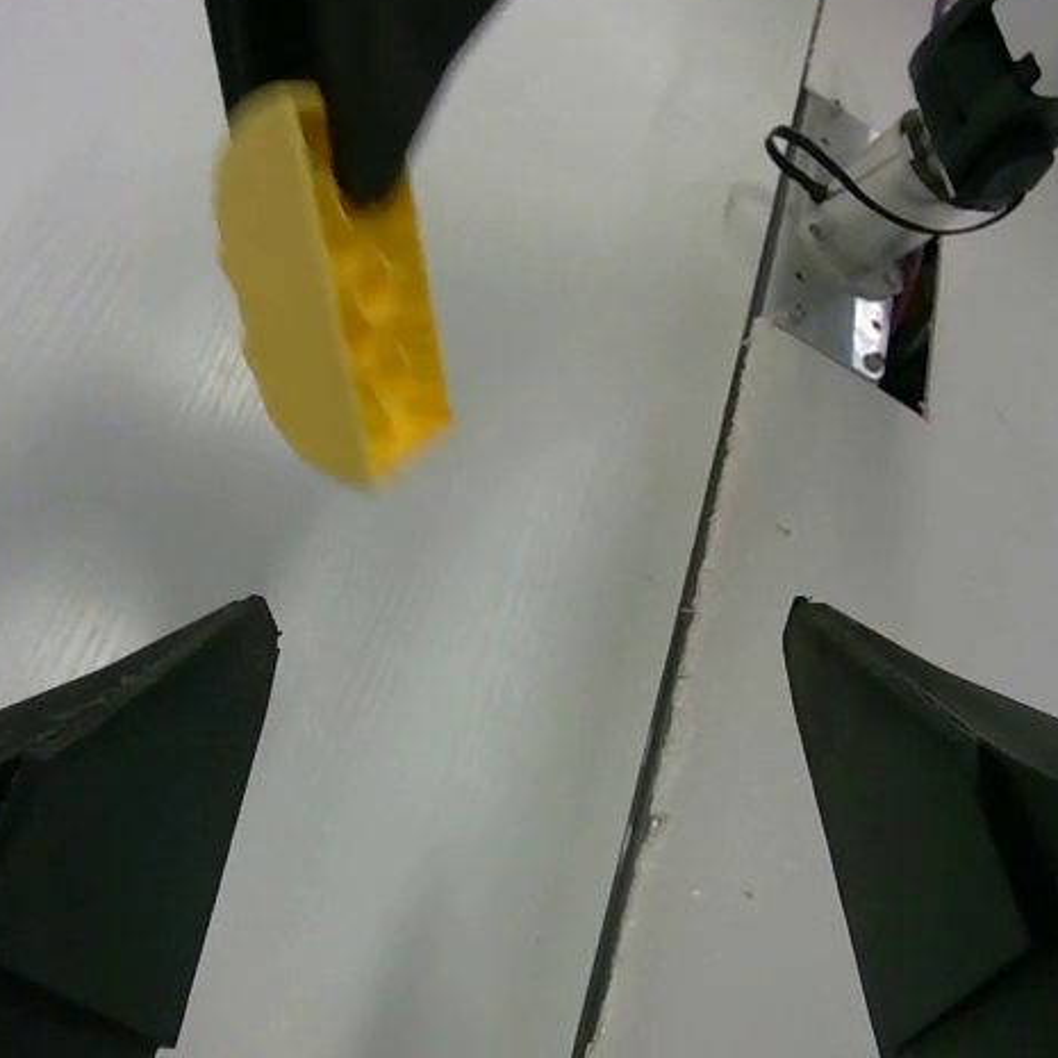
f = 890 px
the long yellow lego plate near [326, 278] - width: 3.1 centimeters
